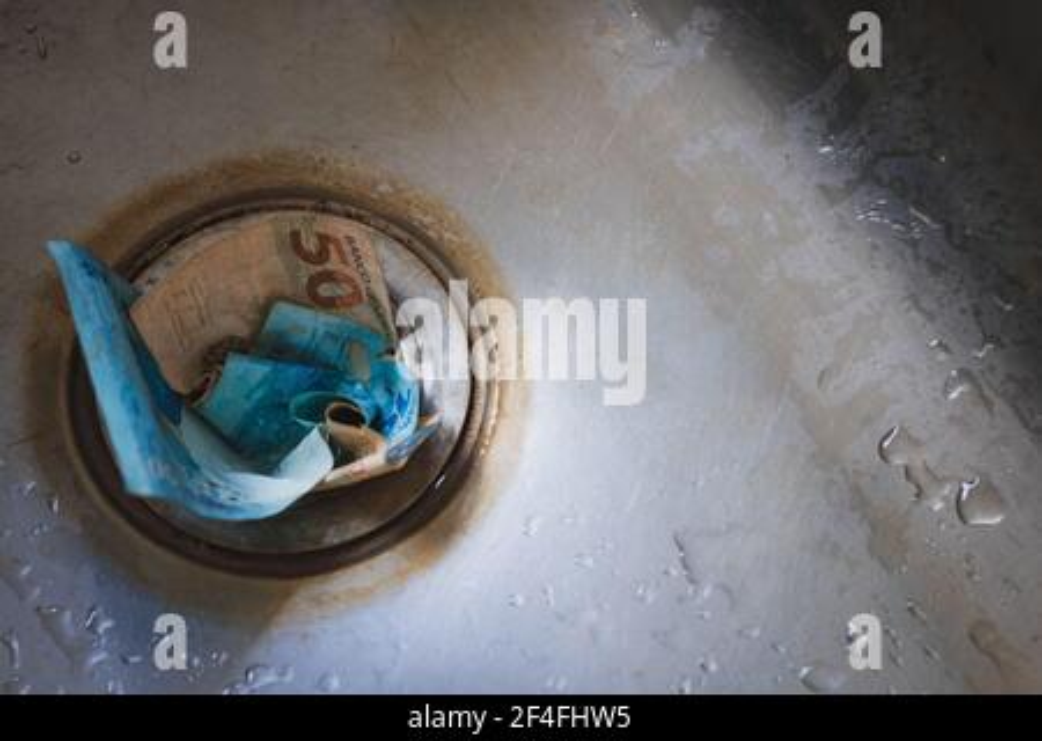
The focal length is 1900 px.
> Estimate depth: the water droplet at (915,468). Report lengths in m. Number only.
0.489
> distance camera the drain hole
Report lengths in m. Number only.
0.489
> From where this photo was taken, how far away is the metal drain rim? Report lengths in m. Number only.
0.485
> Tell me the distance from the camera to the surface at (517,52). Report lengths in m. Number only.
0.515
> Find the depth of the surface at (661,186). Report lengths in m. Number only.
0.508
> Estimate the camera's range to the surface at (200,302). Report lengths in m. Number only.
0.489
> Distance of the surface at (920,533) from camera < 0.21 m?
no
